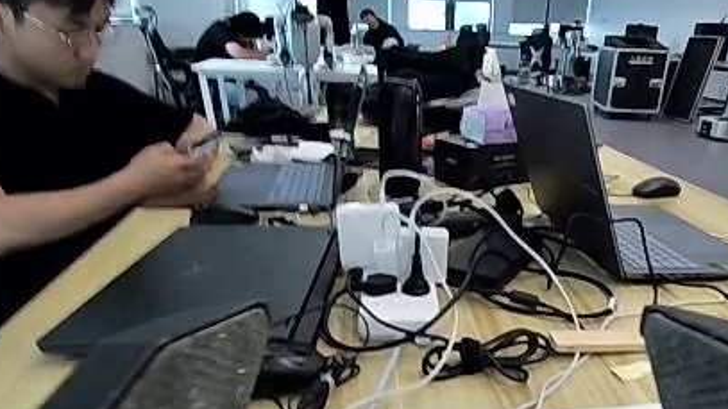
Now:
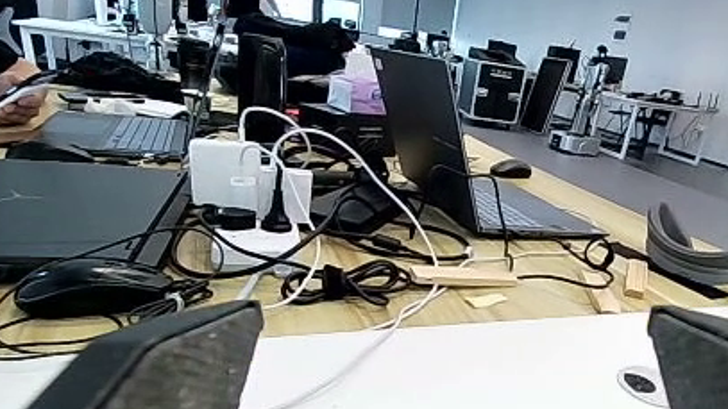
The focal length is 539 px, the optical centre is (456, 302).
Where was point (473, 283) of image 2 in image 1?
[618, 348]
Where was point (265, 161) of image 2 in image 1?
[404, 225]
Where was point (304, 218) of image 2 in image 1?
[441, 280]
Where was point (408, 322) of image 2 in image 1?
[550, 403]
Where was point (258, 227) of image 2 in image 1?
[399, 291]
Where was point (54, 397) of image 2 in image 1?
on the gripper
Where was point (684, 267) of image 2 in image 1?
out of view
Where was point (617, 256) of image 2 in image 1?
out of view
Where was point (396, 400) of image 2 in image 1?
out of view
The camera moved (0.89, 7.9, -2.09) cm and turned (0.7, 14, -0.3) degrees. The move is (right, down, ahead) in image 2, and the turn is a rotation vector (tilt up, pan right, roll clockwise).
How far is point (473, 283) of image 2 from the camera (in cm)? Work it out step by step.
Same point in image 1: (618, 348)
Lens distortion: small
Without the rotation = (618, 348) rotated by (-0.7, -14, 0.3) degrees = (482, 353)
Disparity in y = 353 - 283 = 70 px
Pixels from centre = 353 - 302 = 51 px
Depth = (focal length * move down - pixels from centre * move ahead) / disparity = (539 * 7.9 - 51 * (-2.09)) / 70 = (4258.1 - (-106.59)) / 70 = 4364.69 / 70 = 62.4 cm
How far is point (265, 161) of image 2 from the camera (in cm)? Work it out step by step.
Same point in image 1: (404, 225)
Lens distortion: small
Without the rotation = (404, 225) rotated by (-0.7, -14, 0.3) degrees = (266, 227)
Disparity in y = 227 - 161 = 66 px
Pixels from centre = 227 - 302 = -75 px
Depth = (focal length * move down - pixels from centre * move ahead) / disparity = (539 * 7.9 - (-75) * (-2.09)) / 66 = (4258.1 - 156.75) / 66 = 4101.35 / 66 = 62.1 cm
